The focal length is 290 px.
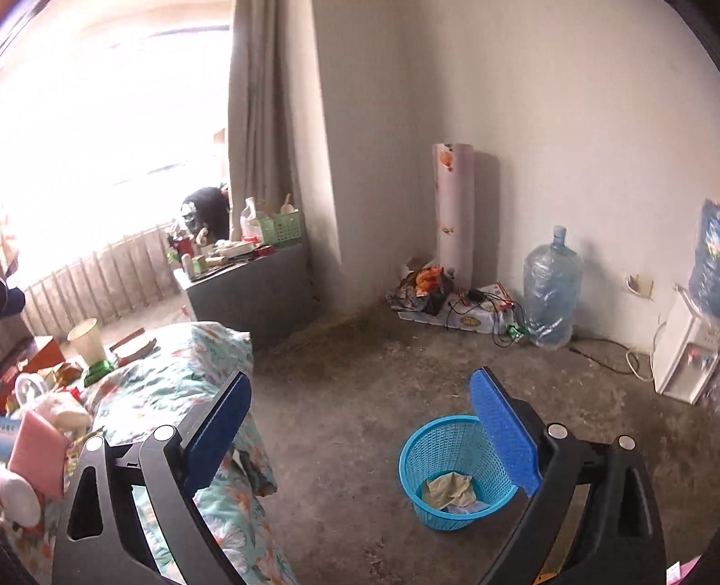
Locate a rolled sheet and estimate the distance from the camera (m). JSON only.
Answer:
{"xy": [454, 208], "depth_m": 1.199}

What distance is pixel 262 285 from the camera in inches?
46.41

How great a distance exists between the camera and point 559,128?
83.9 cm

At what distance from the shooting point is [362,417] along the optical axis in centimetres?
86.0

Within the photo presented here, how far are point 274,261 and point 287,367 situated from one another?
0.45m

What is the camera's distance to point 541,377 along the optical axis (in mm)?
881

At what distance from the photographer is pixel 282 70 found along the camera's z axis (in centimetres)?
108.7

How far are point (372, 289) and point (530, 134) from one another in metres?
1.11

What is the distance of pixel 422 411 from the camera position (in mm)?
852

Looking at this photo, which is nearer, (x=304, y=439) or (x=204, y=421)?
(x=204, y=421)

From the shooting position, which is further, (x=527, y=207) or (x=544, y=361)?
(x=527, y=207)

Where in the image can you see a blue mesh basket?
(424, 458)

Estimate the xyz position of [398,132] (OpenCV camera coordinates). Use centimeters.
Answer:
(20.0, -83.8, 131.6)

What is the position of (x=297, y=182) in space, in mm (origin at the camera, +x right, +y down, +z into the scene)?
(-317, -561, 1360)

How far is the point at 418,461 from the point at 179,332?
1.918 feet

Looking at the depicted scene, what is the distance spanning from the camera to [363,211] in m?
1.32

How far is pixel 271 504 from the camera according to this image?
0.59 metres

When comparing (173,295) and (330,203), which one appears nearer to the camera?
(330,203)

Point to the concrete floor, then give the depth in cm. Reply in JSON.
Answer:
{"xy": [343, 370], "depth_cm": 108.1}

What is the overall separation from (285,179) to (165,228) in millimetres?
1284

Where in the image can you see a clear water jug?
(552, 298)

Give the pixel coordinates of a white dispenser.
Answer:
(686, 361)
